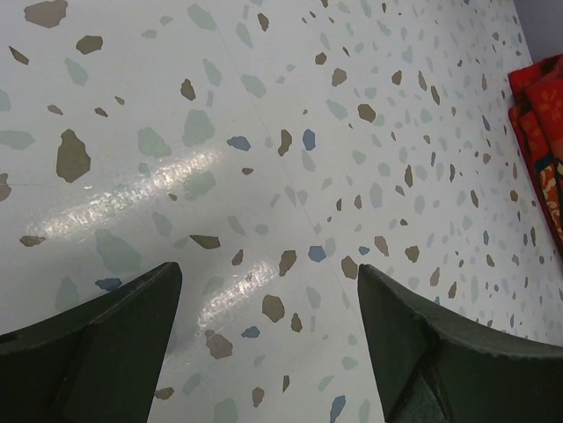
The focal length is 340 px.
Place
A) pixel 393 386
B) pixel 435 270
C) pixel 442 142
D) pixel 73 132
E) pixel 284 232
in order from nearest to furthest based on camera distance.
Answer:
pixel 393 386
pixel 73 132
pixel 284 232
pixel 435 270
pixel 442 142

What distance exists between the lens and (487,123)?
1.348 ft

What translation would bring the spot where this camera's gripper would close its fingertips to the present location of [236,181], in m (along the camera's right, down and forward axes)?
(-0.023, -0.045, 0.063)

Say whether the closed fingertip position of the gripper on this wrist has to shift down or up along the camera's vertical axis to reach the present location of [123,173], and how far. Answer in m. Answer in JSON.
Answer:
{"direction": "up", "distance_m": 0.046}

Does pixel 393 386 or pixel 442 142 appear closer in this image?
pixel 393 386

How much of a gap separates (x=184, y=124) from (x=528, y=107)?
17.94 inches

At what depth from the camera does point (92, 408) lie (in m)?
0.080

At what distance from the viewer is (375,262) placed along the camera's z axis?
0.273 metres

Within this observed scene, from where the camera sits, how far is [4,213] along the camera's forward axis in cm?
14.6

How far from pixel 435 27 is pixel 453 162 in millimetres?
148

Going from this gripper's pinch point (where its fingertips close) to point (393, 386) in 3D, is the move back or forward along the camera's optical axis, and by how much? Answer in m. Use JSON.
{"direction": "back", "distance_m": 0.048}

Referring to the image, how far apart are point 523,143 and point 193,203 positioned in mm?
453

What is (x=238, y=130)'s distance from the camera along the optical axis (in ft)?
0.712

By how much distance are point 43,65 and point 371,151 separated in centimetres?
22.5

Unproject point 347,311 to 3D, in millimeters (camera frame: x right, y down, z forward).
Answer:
(44, 71, 250)

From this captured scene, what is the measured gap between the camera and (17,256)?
14.7cm

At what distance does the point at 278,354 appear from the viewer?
215mm

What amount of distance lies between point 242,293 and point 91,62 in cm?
14.8

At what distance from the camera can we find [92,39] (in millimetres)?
174

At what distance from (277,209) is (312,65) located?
4.60 inches

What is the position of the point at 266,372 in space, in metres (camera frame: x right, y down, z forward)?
(-0.012, 0.096, 0.209)

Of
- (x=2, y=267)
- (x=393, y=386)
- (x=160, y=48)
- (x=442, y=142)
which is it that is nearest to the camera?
(x=393, y=386)

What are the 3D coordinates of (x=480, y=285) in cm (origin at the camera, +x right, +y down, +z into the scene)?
(20.5, 7.5, 36.0)

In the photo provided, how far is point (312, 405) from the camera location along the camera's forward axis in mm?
224

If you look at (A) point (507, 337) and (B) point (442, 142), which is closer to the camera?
(A) point (507, 337)

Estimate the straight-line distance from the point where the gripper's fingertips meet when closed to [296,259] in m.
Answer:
0.084

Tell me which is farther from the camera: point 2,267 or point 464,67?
point 464,67
